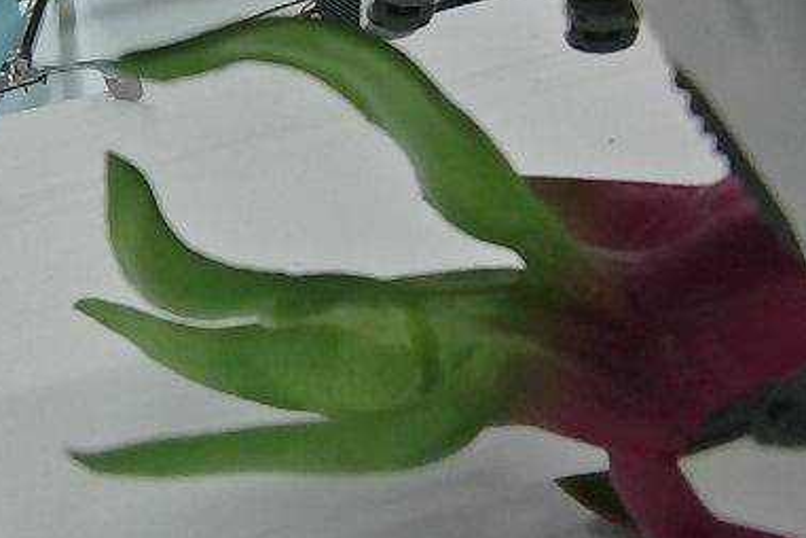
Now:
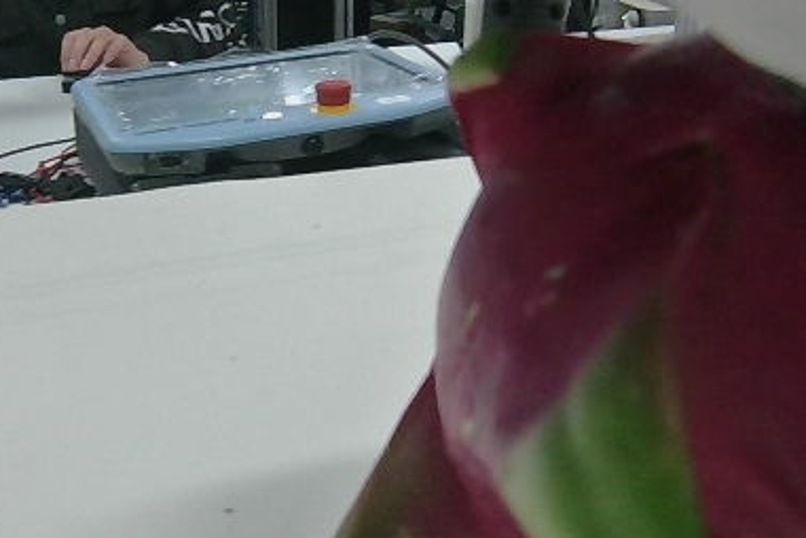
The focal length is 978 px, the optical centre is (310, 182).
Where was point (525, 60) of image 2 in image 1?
moved
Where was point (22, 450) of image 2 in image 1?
[432, 240]
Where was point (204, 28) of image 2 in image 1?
out of view
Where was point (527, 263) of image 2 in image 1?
on the gripper
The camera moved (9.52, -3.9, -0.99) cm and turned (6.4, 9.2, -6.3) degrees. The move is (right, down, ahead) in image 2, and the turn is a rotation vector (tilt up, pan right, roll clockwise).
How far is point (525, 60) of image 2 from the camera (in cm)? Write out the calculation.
In image 1: it moved, so can't triangulate
Depth: about 13.4 cm
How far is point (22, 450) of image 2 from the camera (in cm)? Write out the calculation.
In image 1: (432, 240)
Lens distortion: small
Without the rotation = (432, 240) rotated by (-6.4, -9.2, 6.3) degrees = (262, 355)
Shift in x = 262 - 22 = 240 px
Pixels from centre = 262 - 310 = -48 px
Depth = (focal length * move right - pixels from centre * move ahead) / shift = (978 * 9.52 - (-48) * (-0.99)) / 240 = (9310.56 - 47.52) / 240 = 9263.04 / 240 = 38.6 cm
